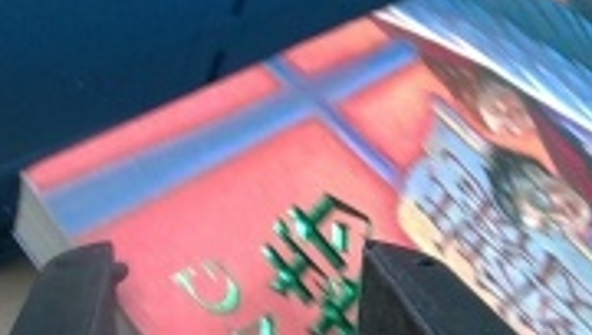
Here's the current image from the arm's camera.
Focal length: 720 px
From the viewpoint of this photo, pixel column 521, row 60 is 17.8cm away.
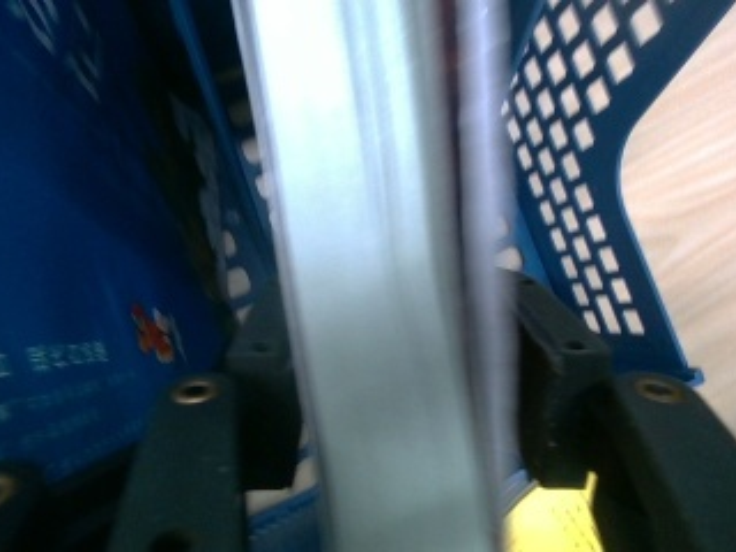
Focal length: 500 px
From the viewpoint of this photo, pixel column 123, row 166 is 16.1cm away.
